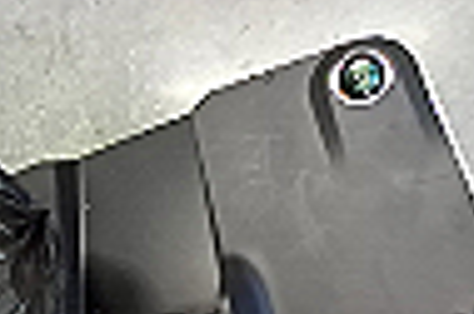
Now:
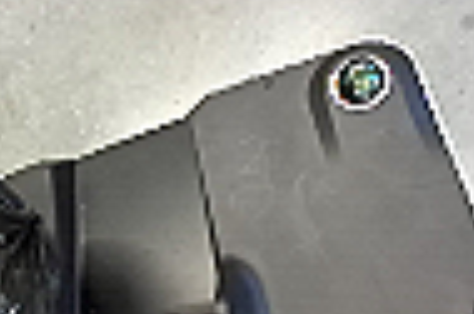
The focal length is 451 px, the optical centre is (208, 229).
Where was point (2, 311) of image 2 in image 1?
[12, 306]
